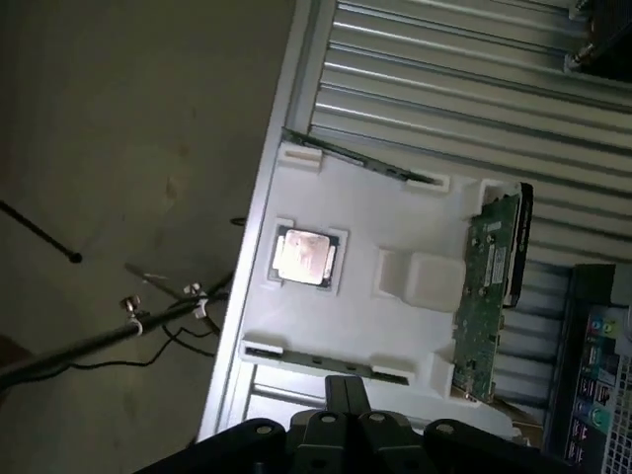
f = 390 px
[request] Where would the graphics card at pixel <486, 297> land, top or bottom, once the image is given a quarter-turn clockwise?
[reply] Bottom.
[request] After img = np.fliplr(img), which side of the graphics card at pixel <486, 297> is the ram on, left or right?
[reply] Right.
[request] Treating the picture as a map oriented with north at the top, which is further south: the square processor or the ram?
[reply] The ram.
